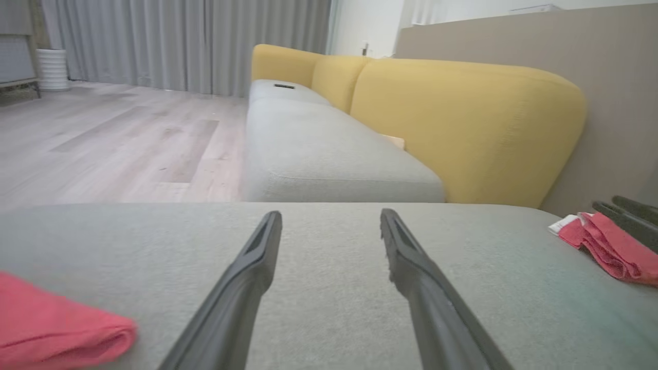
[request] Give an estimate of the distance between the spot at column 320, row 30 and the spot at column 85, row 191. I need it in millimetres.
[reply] About 3395 millimetres
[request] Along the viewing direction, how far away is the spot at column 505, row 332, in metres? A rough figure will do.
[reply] About 0.23 metres
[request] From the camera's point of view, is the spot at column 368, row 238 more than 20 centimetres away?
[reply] Yes
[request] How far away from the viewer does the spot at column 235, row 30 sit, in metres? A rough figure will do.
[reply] About 3.11 metres
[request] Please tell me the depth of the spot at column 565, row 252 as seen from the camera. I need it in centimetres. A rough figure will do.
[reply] About 40 centimetres
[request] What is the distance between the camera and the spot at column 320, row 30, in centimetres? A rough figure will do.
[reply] About 337 centimetres
